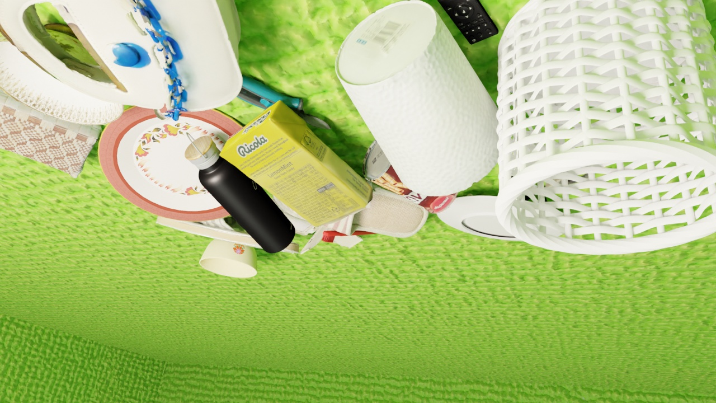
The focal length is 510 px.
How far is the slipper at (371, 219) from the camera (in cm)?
79.5
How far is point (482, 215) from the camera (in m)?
0.829
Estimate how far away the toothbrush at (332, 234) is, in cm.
87.6
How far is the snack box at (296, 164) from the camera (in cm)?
68.1
